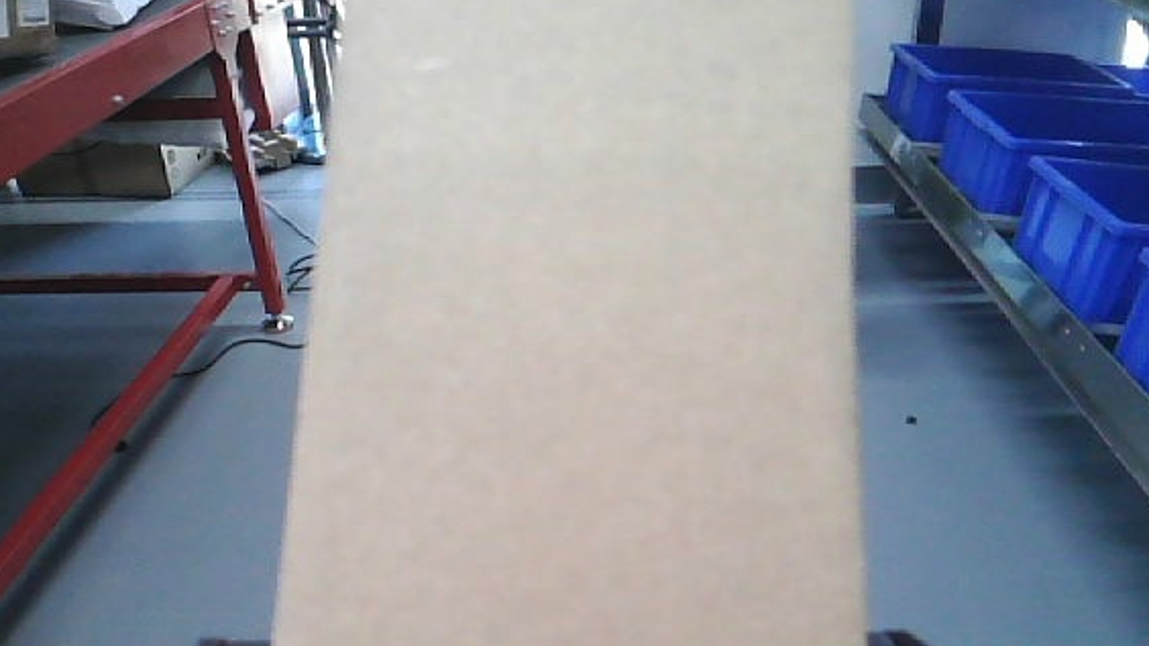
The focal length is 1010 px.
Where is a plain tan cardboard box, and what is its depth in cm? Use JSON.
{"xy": [573, 463], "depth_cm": 7.9}
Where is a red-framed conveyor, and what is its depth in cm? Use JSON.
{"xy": [33, 115], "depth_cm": 152.1}
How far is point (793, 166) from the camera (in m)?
0.08
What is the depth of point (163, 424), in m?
2.21
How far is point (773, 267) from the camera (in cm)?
8.1
